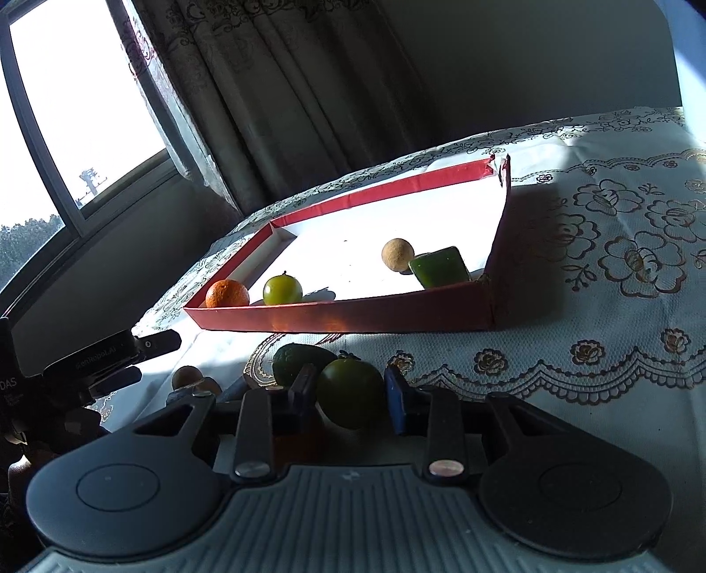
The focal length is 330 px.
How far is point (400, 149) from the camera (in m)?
1.109
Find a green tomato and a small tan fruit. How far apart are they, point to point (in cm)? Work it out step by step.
Green tomato: at (283, 289), depth ≈ 27.4 cm
Small tan fruit: at (397, 254), depth ≈ 25.0 cm
Gap across the image ≈ 9.6 cm
Depth gap = 27.4 - 25.0 = 2.4 cm
Total distance = sqrt(gap across the image^2 + depth gap^2) = sqrt(9.6^2 + 2.4^2) = 9.9 cm
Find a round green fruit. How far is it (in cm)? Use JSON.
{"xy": [350, 392], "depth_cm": 13.0}
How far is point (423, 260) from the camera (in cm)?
20.0
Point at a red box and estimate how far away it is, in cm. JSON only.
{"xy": [344, 315], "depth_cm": 21.5}
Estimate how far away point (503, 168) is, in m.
0.267
